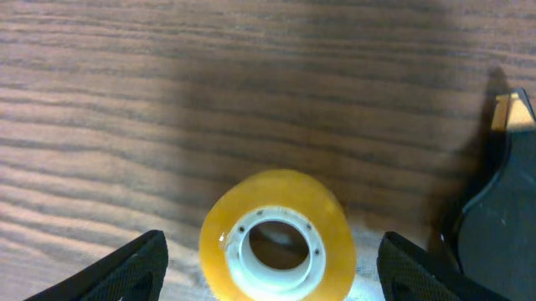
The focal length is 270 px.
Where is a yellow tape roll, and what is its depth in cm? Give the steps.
Position in the image: (280, 193)
Opposite edges: (201, 234), (351, 235)
Span in the image = √((351 - 201)² + (235 - 234)²) = 150 px
Actual span ≈ 5.3 cm
Depth = focal length · actual span / span in the image = 270 · 5.3 / 150 = 9.5 cm
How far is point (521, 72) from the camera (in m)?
0.094
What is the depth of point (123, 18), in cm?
11.6
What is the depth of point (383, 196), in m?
0.105
